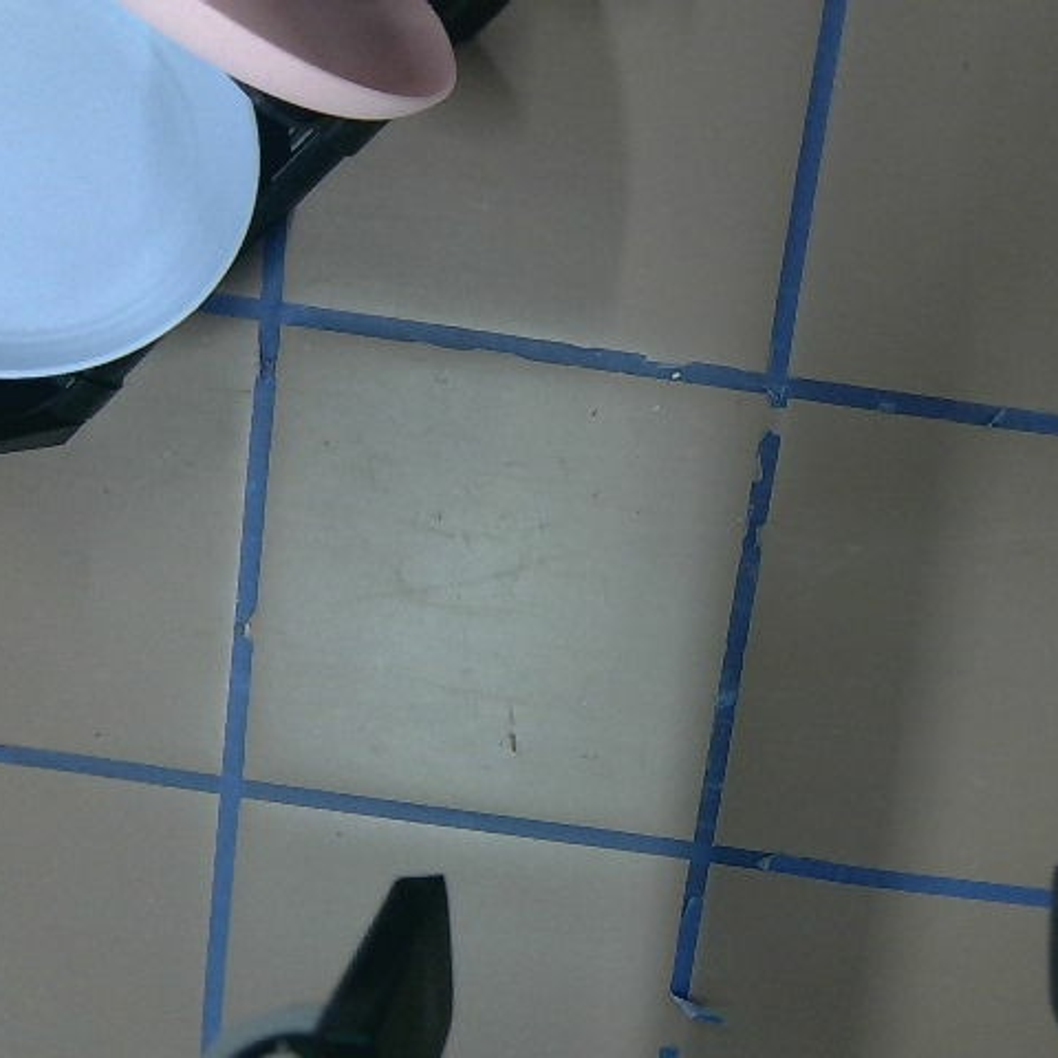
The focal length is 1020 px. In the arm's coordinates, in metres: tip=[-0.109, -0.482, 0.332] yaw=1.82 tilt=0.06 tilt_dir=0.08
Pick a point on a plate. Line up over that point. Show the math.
Plate: at (106, 153)
Going straight down, the gripper lands at: (695, 535)
Error right in the picture ≈ -0.256 m
Error up in the picture ≈ 0.174 m
Picture right, in the arm's axes = (cos(yaw), sin(yaw)) = (cos(1.82), sin(1.82)) = (-0.247, 0.969)
Picture up, in the arm's axes = (-sin(yaw), cos(yaw)) = (-0.969, -0.247)
Move = error right × picture right + error up × picture up = -0.256 × (-0.247, 0.969) + 0.174 × (-0.969, -0.247) = (-0.105, -0.291) m
Target = tip + move = (-0.109, -0.482) + (-0.105, -0.291) = (-0.214, -0.773) m
Distance to move = √((-0.105)² + (-0.291)²) = 0.309 m
Lined up before the move (within 0.02 m)? 0.309 ≥ 0.02, so no
